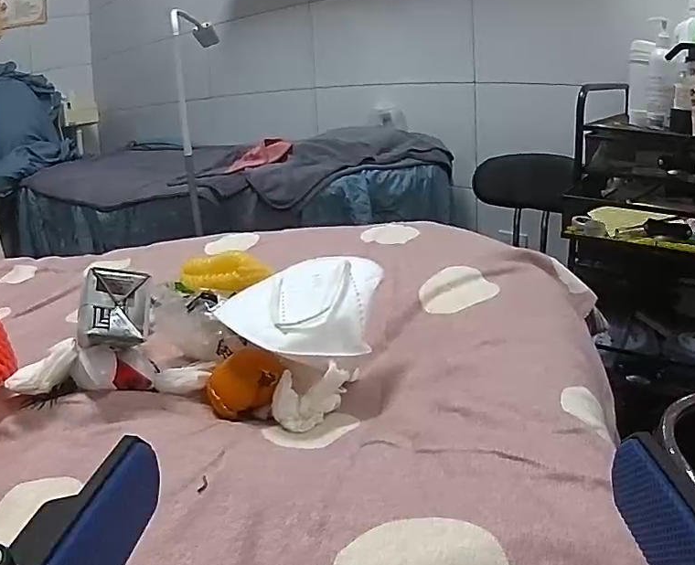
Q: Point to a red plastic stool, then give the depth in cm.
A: I don't see a red plastic stool.
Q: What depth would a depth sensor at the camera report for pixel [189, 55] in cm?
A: 220 cm.
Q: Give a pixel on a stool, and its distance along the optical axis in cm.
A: [518, 182], 123 cm
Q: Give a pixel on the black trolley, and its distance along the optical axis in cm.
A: [669, 241], 69 cm
